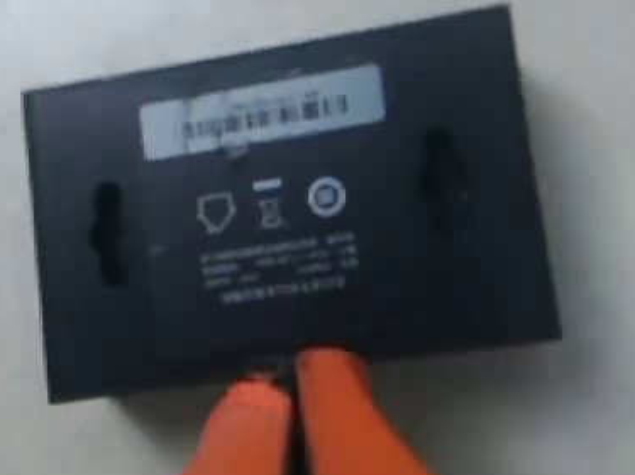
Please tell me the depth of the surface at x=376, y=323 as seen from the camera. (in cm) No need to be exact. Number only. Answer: 14
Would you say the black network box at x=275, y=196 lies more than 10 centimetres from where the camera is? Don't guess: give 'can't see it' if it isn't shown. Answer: yes
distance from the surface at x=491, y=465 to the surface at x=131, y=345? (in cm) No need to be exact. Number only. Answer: 7
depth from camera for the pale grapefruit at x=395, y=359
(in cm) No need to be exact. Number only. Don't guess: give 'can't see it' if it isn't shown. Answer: can't see it
